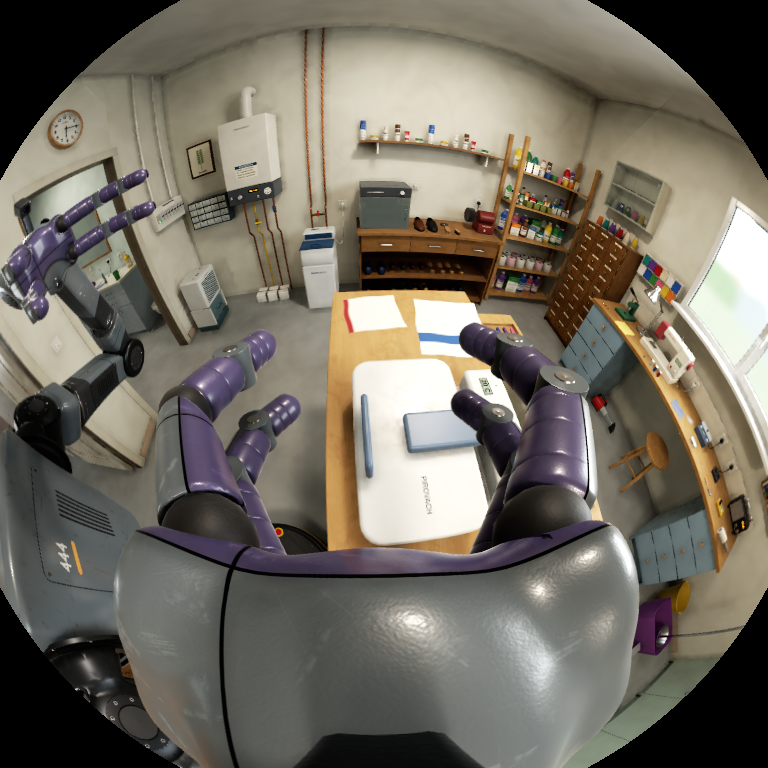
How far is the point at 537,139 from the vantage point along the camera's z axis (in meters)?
1.461

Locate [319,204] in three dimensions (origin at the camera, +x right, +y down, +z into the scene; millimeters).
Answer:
(-621, -1728, 2058)

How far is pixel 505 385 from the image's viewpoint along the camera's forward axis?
2.667ft

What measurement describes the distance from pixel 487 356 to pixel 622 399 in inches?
111.97

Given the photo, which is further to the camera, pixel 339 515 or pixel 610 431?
pixel 610 431

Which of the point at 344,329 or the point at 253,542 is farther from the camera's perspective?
the point at 344,329

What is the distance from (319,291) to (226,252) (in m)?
1.239

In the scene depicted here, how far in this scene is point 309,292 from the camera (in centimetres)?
235.8

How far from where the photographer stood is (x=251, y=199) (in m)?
1.665

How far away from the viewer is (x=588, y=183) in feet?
5.287

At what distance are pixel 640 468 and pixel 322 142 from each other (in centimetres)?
408.9

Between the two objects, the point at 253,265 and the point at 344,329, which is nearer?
the point at 344,329

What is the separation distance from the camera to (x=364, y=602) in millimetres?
21

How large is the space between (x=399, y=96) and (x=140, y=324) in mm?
3695

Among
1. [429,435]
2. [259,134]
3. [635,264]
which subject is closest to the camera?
[429,435]

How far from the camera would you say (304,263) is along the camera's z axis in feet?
6.897

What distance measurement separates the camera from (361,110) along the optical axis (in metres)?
1.343

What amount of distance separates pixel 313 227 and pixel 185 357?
1811mm

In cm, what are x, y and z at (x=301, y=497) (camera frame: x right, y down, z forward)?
(-50.0, 68.8, 143.3)

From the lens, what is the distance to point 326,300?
2460mm

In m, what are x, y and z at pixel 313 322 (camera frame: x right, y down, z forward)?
(-0.674, -0.588, 2.397)

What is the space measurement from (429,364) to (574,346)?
2.032m

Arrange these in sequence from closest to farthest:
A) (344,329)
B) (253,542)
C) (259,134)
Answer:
(253,542), (344,329), (259,134)
